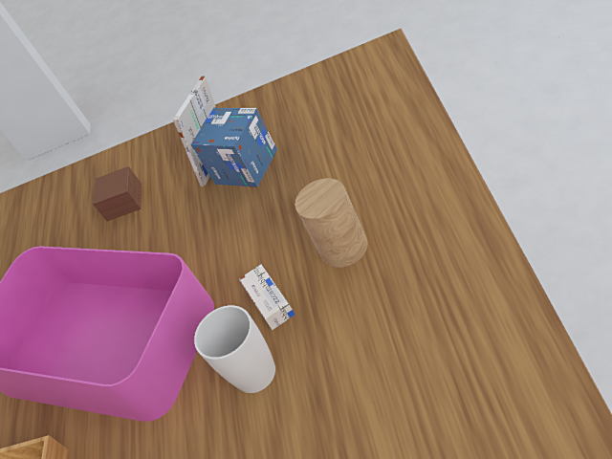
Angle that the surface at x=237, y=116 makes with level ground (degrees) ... 0 degrees
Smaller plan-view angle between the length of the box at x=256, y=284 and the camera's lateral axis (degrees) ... 61 degrees
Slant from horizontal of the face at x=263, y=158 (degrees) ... 90 degrees
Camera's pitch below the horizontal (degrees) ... 45 degrees
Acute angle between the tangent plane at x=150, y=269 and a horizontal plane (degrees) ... 90 degrees
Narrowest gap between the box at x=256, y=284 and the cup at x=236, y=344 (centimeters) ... 2.5cm
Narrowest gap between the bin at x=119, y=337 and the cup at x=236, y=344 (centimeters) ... 4.8cm
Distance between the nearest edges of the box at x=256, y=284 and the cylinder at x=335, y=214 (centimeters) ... 5.7cm
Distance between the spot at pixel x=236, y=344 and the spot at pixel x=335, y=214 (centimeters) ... 16.0cm
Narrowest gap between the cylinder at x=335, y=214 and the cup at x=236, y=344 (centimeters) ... 11.1cm
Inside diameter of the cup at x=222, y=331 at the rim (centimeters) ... 5.3cm
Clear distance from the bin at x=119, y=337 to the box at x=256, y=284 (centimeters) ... 3.9cm
